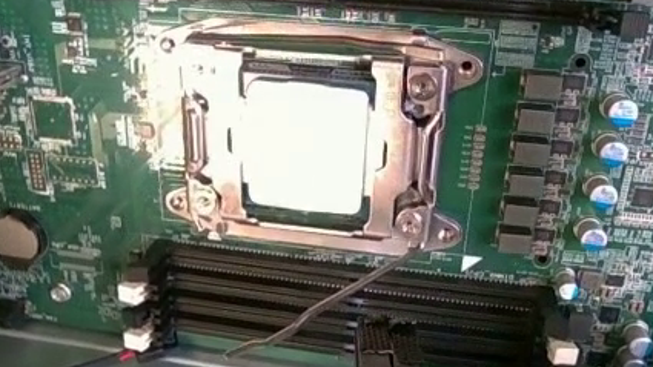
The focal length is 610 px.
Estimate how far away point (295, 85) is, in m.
0.186
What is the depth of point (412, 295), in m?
0.212
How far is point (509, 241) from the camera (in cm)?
19.3
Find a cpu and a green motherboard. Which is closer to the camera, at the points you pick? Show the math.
Cpu: at (303, 145), depth ≈ 19.2 cm
Green motherboard: at (48, 115), depth ≈ 21.2 cm
Compare the depths: 19.2 < 21.2
Closer to the camera: cpu
